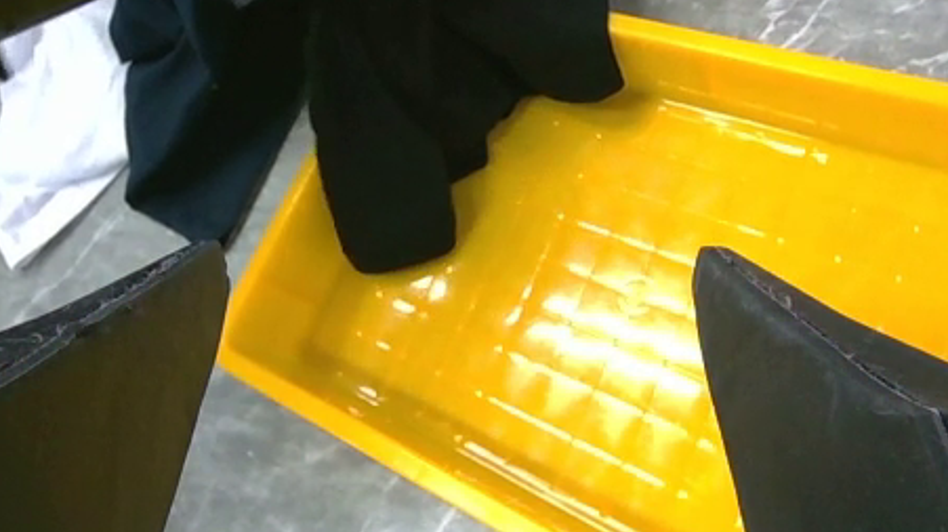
Right now, the shallow yellow plastic tray at (522, 375) is 29.3 centimetres from the gripper tips.
